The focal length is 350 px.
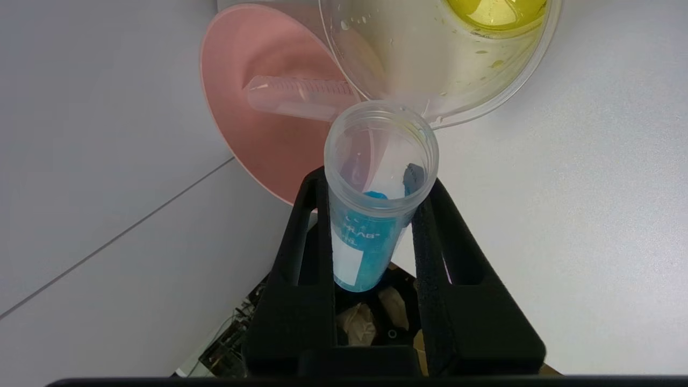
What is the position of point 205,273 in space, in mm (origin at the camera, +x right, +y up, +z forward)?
(-207, -126, 528)

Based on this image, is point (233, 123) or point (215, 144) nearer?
point (233, 123)

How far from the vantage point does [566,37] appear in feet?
0.606

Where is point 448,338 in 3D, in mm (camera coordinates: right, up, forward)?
(22, -30, 70)

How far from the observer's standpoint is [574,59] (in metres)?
0.188

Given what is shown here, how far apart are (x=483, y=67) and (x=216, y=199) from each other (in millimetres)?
363

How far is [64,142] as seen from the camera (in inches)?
10.15

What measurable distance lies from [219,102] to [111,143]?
10.5 cm

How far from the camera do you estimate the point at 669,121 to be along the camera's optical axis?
18.0 centimetres

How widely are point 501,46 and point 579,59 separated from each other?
0.041 metres

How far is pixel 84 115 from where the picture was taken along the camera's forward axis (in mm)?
260

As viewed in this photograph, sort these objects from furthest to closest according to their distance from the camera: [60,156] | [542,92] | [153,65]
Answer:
[153,65] > [60,156] > [542,92]

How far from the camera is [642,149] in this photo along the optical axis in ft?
0.636

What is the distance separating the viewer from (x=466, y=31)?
0.674 feet

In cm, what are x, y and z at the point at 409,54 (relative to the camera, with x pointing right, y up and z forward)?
(4.9, 9.6, 24.5)

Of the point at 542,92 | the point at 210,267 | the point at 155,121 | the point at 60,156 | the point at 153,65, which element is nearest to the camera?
the point at 542,92

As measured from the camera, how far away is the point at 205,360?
7.125ft

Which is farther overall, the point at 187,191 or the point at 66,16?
the point at 187,191

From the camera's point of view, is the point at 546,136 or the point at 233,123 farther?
the point at 233,123

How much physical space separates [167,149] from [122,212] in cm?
7.5

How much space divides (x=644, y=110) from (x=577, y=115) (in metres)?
0.030

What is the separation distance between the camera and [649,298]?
0.241 metres

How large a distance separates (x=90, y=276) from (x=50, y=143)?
15.6 cm
